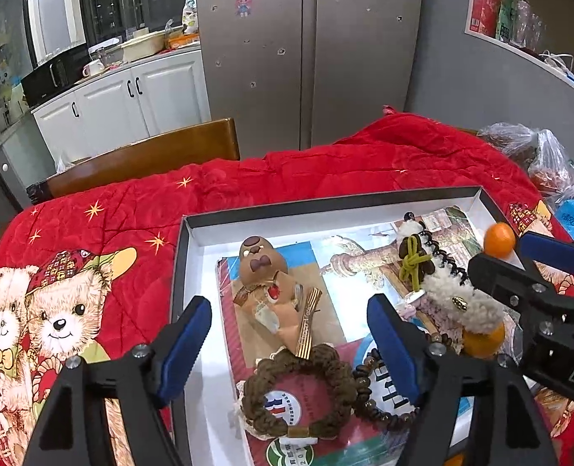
How much distance separates the camera from the spot at pixel <169, 254>, in cm? A rough figure will do. Just the number.
22
What's the range from the camera to the shallow box tray at pixel <330, 201>, in cm? A rough figure will do. Just the number.
21
what's the real distance the brown doll-shaped packet at pixel <269, 288> to the white fluffy hair clip at pixel <446, 284>
[cm] A rough figure will do. Just the number.
12
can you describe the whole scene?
a white tray with a dark rim sits on a red quilted cloth printed with gold stars and teddy bears, and it holds a few craft-like items on top of colourful printed paper. black and blue gripper fingers come in from the bottom and right. behind the table is a kitchen with a big grey fridge, white cabinets and a cluttered counter.
From the camera's point of view, which is nearer: the brown doll-shaped packet at pixel <269, 288> or the fridge at pixel <309, 43>?
brown doll-shaped packet
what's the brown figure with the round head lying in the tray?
it looks like a gingerbread man doll.
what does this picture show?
a gripper reaches over a white tray of small brown and white trinkets on a table with a red festive cloth.
